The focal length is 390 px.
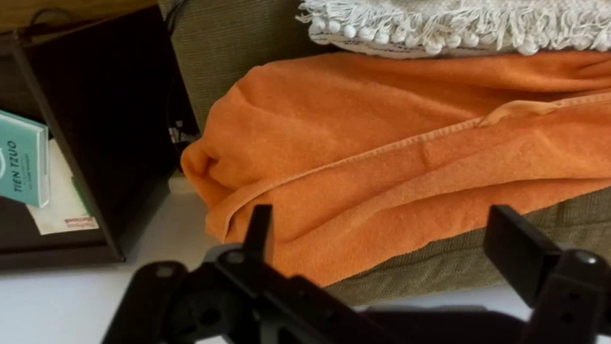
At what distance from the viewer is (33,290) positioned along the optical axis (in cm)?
78.7

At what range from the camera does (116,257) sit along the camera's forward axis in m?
0.770

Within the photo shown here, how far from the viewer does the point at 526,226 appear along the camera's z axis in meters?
0.136

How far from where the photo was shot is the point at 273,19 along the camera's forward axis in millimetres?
505

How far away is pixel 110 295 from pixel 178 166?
394mm

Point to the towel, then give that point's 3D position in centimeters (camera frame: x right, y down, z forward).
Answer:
[352,114], at (5.5, -6.7, 46.2)

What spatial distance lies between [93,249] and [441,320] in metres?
0.833

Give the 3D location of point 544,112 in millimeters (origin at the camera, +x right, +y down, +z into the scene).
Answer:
(252, -63, 420)

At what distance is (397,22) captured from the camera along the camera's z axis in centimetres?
41.7

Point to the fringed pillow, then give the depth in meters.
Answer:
[471, 19], 0.403 meters

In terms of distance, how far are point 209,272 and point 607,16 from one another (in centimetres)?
46.4

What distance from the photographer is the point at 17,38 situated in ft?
1.851

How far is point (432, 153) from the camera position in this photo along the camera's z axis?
43.3 cm

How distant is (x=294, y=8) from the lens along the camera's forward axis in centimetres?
49.9

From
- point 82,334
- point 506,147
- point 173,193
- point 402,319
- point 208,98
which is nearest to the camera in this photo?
point 402,319

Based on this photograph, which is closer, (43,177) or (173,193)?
(43,177)

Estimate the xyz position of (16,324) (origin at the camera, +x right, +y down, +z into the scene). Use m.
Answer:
(-0.533, 0.282, 0.720)

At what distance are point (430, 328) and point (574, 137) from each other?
419 millimetres

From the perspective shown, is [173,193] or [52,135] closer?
[52,135]
